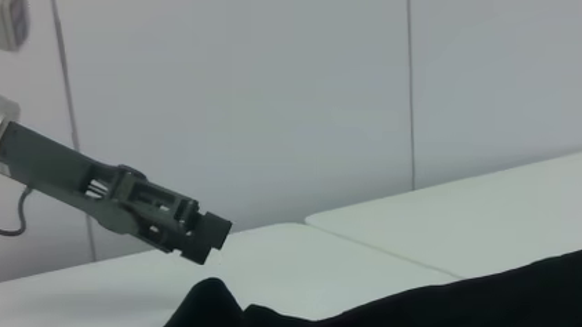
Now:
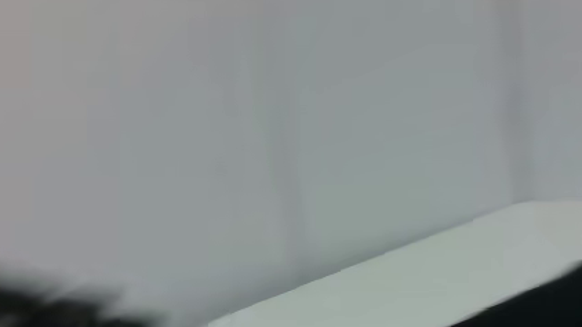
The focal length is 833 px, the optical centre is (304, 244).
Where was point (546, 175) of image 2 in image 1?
out of view
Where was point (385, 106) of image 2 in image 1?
[527, 12]
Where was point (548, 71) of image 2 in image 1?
out of view
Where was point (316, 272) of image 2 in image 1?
[426, 180]
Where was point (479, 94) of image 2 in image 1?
out of view
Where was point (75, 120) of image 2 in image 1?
out of view
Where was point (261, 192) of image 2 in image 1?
[382, 88]
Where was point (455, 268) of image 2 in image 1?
[578, 195]
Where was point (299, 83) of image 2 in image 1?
out of view
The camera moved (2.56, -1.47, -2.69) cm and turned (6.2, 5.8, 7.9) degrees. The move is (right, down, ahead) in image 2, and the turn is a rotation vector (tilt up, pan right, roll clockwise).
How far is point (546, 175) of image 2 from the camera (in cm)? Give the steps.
Match in image 1: out of view, so can't triangulate
Depth by eye ≈ 120.9 cm
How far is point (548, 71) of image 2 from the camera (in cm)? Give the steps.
Match in image 1: out of view, so can't triangulate
Depth by eye ≈ 115.9 cm
